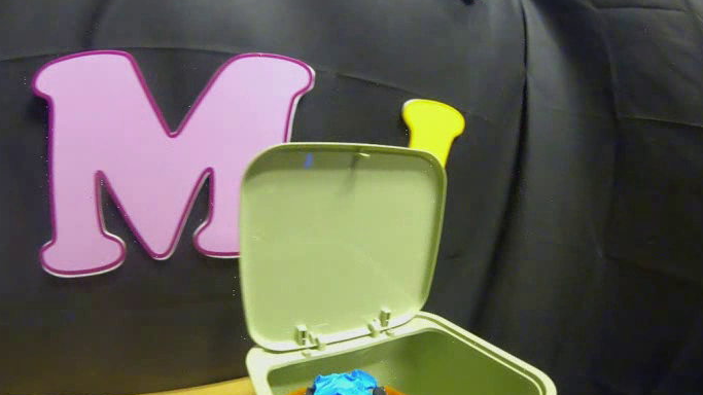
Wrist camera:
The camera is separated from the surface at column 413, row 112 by 0.49m.
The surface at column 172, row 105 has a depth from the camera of 0.34m.
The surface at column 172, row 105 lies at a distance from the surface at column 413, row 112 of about 0.34m.
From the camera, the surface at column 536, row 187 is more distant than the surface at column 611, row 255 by 0.14m.
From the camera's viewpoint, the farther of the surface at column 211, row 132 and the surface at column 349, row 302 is the surface at column 211, row 132.
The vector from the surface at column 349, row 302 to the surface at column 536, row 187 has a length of 0.59m.
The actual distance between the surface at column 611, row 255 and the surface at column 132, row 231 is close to 0.84m.
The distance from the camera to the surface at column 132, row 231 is 0.33m.
